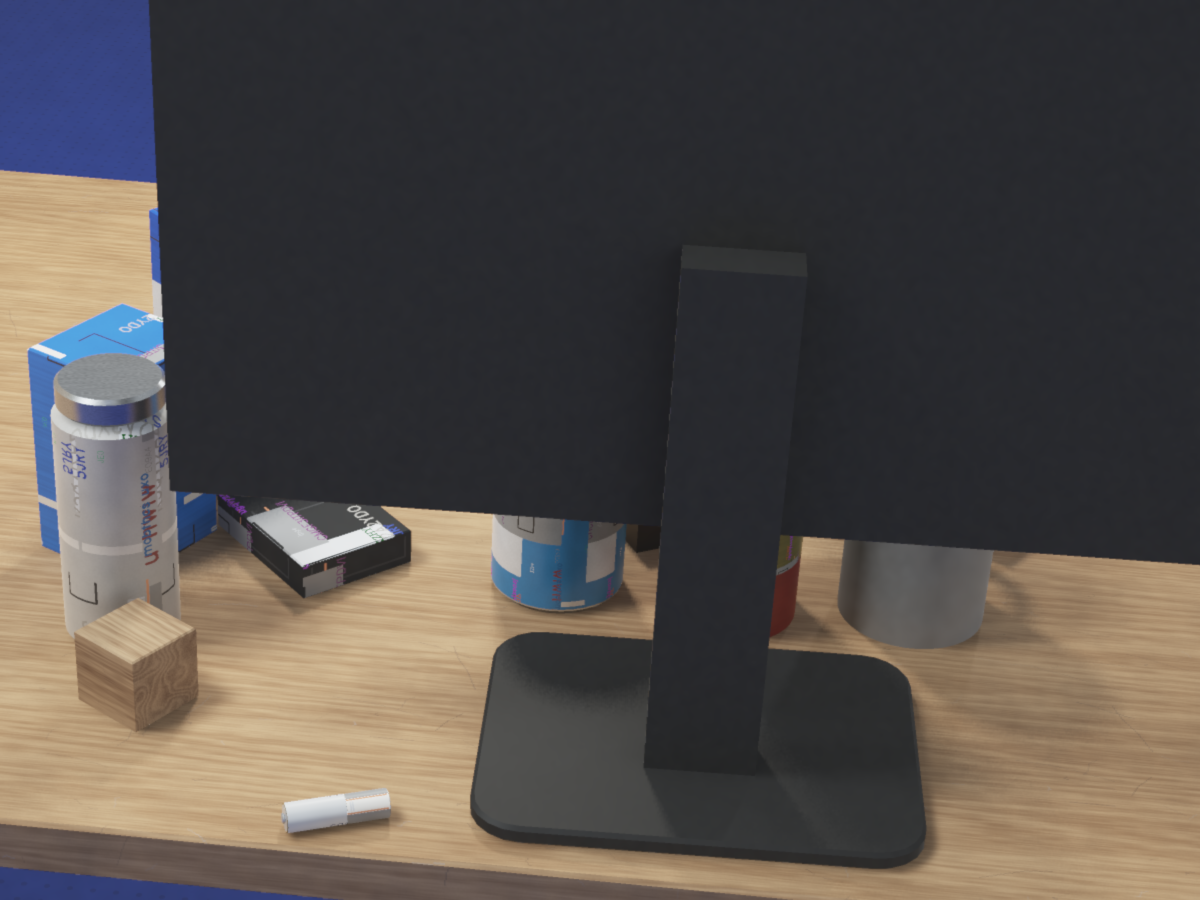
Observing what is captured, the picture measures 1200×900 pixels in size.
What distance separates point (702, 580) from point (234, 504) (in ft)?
1.132

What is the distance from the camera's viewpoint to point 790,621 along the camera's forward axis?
4.226 feet

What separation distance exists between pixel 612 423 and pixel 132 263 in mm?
664

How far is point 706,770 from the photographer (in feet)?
3.771

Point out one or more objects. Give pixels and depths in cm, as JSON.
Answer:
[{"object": "monitor", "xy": [693, 338], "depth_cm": 103.5}, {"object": "cube", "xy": [136, 664], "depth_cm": 115.2}]

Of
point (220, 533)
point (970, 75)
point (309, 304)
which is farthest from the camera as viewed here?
point (220, 533)

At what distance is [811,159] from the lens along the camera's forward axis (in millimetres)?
1020

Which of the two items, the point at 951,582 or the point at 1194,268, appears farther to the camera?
the point at 951,582

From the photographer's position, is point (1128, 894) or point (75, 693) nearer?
point (1128, 894)

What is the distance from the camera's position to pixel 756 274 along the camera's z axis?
1019mm

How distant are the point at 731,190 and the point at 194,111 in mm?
238

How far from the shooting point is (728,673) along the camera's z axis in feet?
3.678

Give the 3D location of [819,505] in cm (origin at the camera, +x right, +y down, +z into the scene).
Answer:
(10.4, 2.6, 110.4)

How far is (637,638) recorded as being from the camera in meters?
1.268

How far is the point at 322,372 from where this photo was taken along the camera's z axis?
1.083 m

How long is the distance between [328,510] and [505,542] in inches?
4.55

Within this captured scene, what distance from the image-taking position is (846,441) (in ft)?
3.565

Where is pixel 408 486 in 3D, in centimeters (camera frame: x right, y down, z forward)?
(-9.1, 1.7, 111.1)
